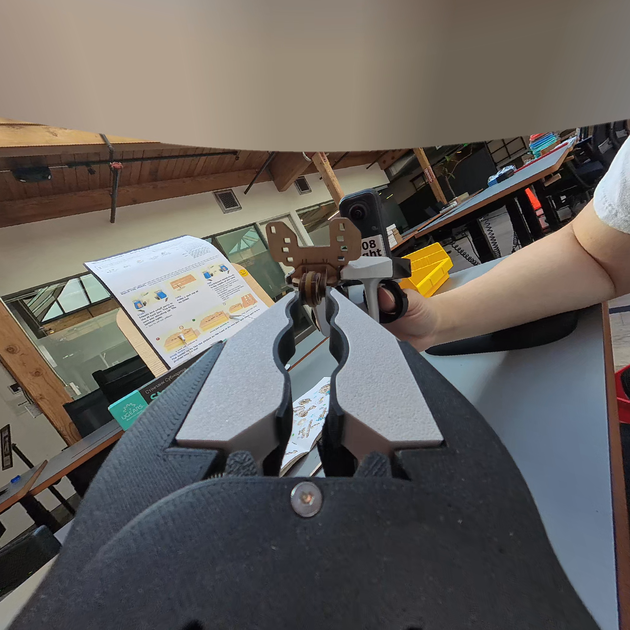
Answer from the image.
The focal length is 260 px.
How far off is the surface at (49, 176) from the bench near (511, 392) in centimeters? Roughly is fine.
447 cm
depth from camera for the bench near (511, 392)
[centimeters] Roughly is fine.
26 cm
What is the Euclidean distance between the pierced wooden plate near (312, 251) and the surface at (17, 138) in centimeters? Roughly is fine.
376 cm
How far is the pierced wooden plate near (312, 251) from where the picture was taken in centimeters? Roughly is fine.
16 cm
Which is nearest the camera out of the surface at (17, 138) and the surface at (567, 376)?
The surface at (567, 376)
